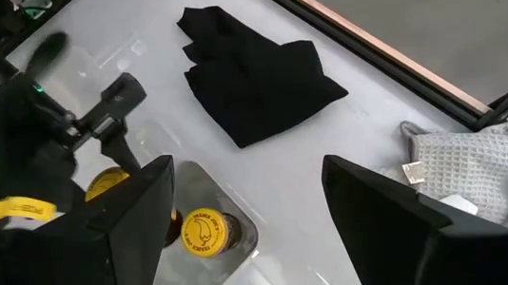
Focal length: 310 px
In a straight line, how far is the grey cloth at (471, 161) from the fingertips?
39.1 centimetres

